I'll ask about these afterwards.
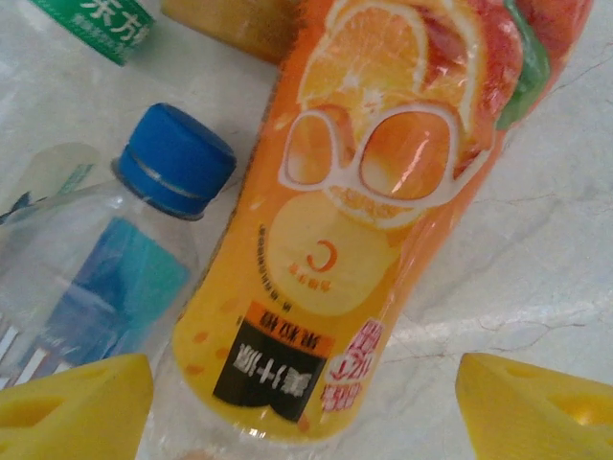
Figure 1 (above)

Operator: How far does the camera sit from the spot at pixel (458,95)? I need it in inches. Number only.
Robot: 2.8
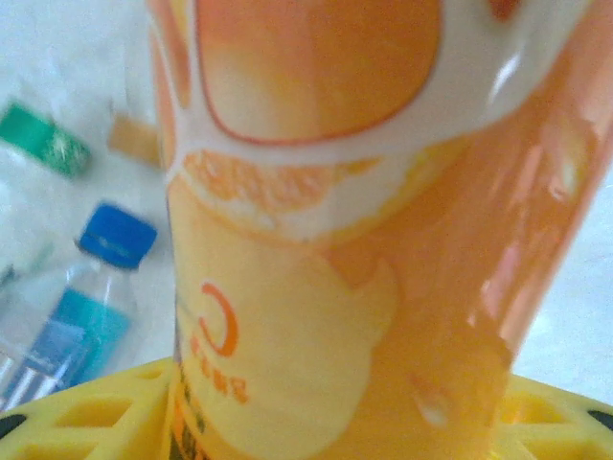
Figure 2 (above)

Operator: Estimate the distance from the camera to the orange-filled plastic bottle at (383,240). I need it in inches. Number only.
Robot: 2.4
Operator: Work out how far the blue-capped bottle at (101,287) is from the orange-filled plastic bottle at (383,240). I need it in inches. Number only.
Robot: 7.6
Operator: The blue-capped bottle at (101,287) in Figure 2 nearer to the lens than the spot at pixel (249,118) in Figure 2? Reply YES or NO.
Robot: NO
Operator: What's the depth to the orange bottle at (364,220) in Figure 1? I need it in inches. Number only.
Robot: 3.1
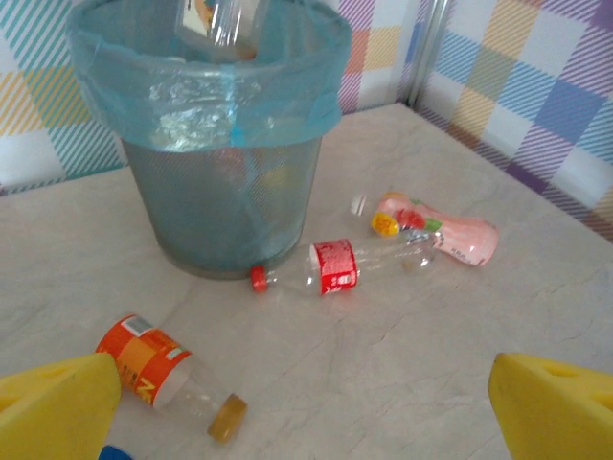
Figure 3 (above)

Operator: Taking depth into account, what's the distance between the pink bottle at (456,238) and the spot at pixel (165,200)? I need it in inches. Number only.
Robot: 14.8
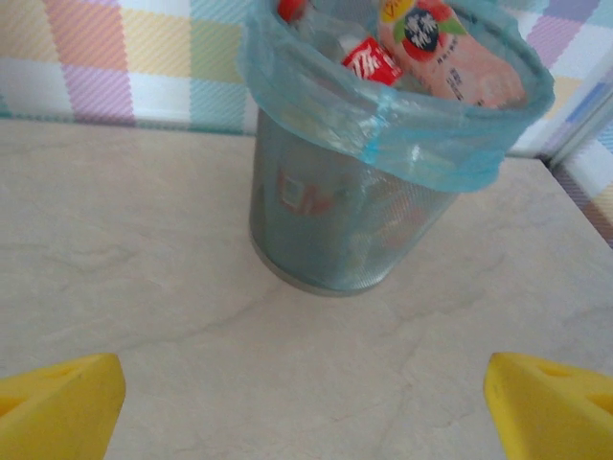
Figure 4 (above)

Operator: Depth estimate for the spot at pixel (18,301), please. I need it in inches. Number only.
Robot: 15.0
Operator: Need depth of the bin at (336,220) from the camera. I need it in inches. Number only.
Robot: 14.1
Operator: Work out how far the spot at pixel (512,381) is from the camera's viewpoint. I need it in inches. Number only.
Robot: 3.2
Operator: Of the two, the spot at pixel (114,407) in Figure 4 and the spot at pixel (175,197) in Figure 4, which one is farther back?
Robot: spot at pixel (175,197) in Figure 4
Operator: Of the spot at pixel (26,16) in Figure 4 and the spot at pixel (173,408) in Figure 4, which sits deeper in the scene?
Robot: spot at pixel (26,16) in Figure 4
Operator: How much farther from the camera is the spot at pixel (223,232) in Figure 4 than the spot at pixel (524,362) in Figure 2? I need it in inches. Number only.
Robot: 11.1
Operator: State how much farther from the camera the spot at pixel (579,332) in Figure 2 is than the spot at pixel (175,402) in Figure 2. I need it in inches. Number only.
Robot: 5.8
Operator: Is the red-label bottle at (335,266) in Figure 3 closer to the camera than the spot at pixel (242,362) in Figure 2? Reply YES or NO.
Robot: NO
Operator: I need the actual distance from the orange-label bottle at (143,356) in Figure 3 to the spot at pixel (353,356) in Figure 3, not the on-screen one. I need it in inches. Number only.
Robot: 8.8
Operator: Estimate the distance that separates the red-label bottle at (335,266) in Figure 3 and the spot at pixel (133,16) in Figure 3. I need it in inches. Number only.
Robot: 14.4
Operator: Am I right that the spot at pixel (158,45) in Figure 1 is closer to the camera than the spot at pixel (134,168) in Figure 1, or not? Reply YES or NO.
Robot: NO
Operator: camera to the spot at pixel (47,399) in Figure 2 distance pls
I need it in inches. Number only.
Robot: 2.6
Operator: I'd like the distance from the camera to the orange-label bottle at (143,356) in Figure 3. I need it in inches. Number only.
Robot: 13.6
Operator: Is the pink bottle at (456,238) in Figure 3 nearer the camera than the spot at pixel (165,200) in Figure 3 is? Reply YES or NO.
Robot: NO
